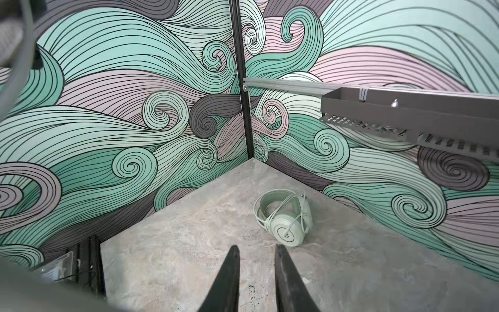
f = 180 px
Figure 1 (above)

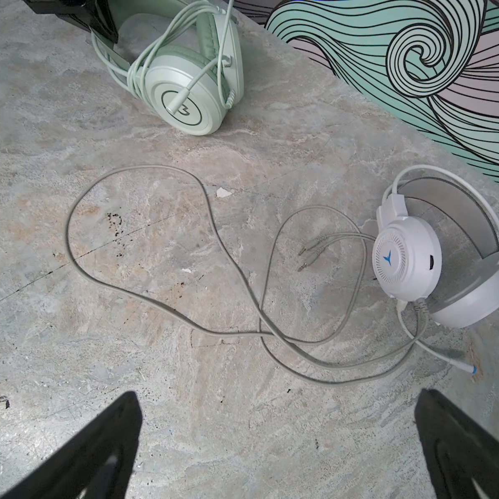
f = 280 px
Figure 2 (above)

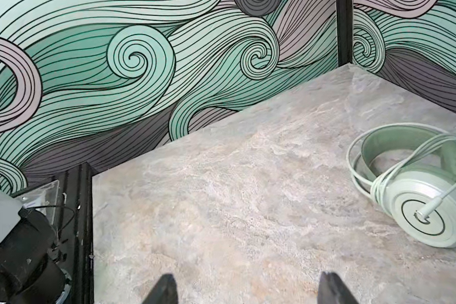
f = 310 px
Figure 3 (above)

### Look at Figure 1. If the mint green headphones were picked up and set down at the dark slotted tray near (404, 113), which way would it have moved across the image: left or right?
Right.

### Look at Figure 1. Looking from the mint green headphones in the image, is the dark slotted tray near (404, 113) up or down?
Up.

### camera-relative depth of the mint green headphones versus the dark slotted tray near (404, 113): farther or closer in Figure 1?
Farther.

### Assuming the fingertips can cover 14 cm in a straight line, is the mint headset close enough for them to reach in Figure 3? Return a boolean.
False

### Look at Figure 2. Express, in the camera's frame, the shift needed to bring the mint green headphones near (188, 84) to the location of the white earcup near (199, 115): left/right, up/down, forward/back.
Right: 0 cm, down: 2 cm and forward: 3 cm.

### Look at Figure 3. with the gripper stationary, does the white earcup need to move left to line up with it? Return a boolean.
True

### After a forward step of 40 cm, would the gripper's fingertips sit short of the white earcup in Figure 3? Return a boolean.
False

